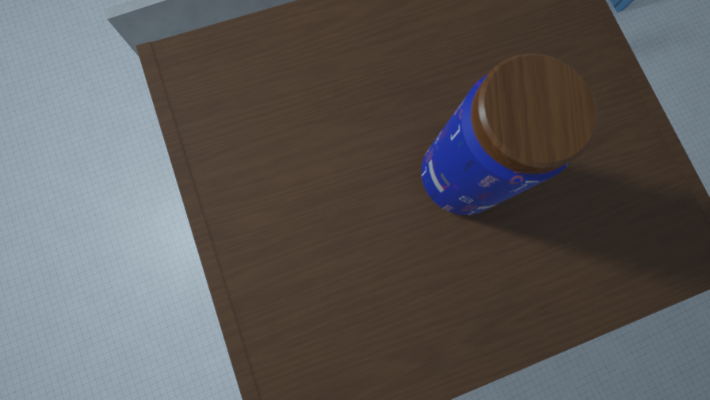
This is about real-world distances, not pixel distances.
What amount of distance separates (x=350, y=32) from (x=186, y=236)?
1437 millimetres

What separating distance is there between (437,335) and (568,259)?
0.112 m

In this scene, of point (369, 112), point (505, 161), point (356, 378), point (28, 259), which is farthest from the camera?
point (28, 259)

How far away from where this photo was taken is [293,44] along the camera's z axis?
1.090 feet

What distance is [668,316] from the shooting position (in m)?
1.638

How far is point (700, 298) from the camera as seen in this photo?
1.659m

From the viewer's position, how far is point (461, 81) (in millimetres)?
334

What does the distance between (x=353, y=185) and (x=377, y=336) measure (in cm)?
10.8

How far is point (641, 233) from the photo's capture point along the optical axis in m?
0.317

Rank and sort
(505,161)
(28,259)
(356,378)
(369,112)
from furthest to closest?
(28,259)
(369,112)
(356,378)
(505,161)

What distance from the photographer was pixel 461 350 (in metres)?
0.293

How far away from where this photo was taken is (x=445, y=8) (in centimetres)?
34.6

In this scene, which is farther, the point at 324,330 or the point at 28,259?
the point at 28,259

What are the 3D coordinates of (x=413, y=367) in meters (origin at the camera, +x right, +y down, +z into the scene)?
(0.040, 0.114, 0.289)

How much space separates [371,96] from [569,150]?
0.553ft

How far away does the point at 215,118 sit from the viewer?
0.317m

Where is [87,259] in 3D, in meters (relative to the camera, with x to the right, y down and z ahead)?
(-0.986, 0.221, 1.562)

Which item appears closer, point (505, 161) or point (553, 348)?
point (505, 161)

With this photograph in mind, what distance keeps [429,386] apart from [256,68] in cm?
26.3

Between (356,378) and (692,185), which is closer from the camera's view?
(356,378)

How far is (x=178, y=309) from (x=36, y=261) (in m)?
0.553

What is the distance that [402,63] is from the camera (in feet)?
1.096

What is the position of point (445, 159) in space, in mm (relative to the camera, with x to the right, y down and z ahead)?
(53, -24, 249)
